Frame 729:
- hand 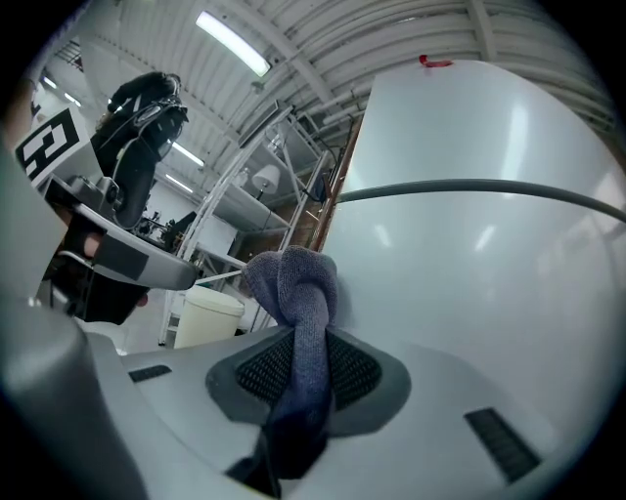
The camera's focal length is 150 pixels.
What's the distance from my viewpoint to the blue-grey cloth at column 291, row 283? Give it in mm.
101 mm
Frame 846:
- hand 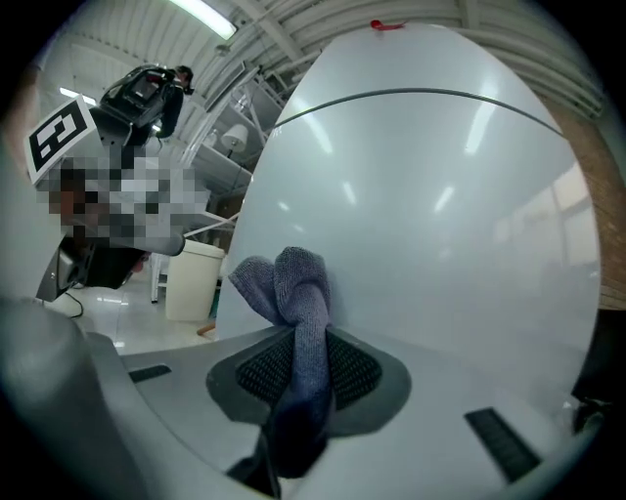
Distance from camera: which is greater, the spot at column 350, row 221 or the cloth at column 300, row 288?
The spot at column 350, row 221
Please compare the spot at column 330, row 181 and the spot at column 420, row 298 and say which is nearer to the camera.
The spot at column 420, row 298
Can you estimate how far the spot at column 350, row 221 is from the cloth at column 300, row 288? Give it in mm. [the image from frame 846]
70 mm
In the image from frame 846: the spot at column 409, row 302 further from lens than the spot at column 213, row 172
Nope
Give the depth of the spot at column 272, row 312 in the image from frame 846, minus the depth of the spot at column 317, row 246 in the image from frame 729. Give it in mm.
-379 mm
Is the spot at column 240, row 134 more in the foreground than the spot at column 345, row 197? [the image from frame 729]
Nope
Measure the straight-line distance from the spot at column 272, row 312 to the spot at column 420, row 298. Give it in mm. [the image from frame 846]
108 mm
